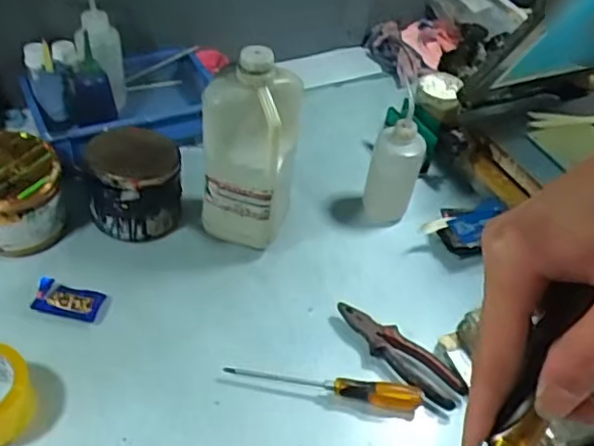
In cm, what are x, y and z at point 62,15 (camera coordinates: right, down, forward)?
(-39.5, -35.0, 106.1)

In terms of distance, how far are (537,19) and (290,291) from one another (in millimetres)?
497

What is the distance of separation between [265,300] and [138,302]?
0.171m

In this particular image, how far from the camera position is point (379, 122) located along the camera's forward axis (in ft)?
4.037

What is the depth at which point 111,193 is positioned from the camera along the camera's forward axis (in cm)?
87.7

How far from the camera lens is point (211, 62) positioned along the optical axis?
1.250m

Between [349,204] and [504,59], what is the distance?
0.324 meters

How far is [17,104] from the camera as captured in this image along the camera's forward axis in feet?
3.737

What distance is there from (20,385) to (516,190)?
771 millimetres

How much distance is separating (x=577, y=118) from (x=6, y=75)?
1.008 metres

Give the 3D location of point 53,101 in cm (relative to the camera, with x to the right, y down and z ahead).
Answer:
(-40.4, -20.1, 104.3)

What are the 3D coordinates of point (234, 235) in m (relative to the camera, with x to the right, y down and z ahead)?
(-0.093, 0.019, 0.933)

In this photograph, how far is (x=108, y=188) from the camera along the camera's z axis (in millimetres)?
874

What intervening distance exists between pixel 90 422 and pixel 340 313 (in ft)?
1.135

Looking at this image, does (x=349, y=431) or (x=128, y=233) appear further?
(x=128, y=233)

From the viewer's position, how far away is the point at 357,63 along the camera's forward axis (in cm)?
139.4

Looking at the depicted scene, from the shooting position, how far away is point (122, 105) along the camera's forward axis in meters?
1.191

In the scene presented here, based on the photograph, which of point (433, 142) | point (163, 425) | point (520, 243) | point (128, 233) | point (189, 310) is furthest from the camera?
point (433, 142)

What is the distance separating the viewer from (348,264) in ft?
3.068

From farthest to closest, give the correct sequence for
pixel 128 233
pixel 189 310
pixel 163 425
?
pixel 128 233
pixel 189 310
pixel 163 425

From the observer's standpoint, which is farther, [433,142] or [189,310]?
[433,142]

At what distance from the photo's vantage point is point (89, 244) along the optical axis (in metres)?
0.933
